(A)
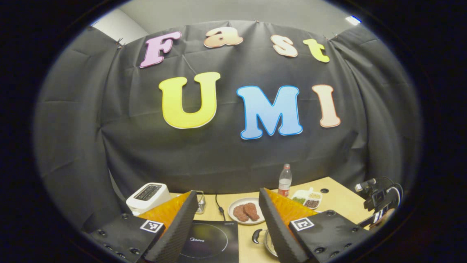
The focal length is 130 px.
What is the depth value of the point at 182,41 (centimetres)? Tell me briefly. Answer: Approximately 63.7 cm.
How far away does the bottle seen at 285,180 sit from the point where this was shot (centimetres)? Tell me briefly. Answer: It's 58.0 cm away.
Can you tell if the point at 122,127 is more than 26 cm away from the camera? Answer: yes
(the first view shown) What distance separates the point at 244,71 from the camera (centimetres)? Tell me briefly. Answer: Looks like 67.0 cm.
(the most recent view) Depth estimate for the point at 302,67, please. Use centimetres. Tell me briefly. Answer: 66.9 cm from the camera.
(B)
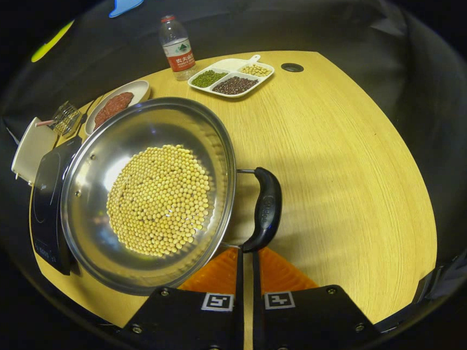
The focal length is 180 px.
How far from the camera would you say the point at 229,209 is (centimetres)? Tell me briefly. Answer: It's about 13.1 cm away.
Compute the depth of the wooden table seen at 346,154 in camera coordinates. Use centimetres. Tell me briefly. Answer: The depth is 20.4 cm.
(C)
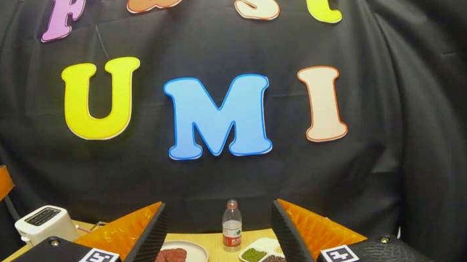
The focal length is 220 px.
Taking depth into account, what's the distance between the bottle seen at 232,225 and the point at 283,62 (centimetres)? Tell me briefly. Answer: Somewhere around 65.8 cm.
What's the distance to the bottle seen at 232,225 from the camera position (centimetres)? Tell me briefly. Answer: 59.8 cm, roughly.
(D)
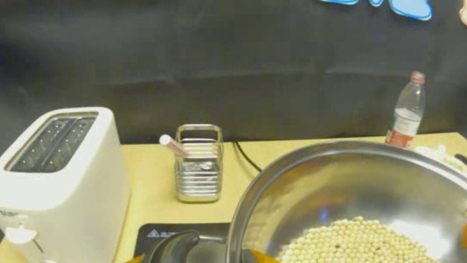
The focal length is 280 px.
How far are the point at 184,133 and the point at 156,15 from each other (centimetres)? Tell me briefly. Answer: 26.9 cm
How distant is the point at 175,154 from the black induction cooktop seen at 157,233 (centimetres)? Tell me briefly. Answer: About 14.5 cm.
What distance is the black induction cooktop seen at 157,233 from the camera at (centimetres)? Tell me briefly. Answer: 33.6 cm.
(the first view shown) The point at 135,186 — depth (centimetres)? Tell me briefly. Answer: Depth: 64.6 cm.
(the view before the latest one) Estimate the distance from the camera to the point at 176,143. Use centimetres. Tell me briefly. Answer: About 70.5 cm from the camera.
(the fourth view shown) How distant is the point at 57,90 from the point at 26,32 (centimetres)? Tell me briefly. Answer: Just about 16.3 cm.
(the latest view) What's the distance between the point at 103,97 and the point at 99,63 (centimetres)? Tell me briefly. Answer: That's roughly 8.7 cm.
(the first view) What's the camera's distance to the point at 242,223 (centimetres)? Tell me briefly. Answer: The point at 242,223 sits about 44.7 cm away.
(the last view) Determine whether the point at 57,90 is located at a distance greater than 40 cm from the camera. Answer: yes
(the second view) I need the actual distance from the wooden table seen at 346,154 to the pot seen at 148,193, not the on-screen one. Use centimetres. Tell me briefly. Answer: About 28.0 cm, straight-line.
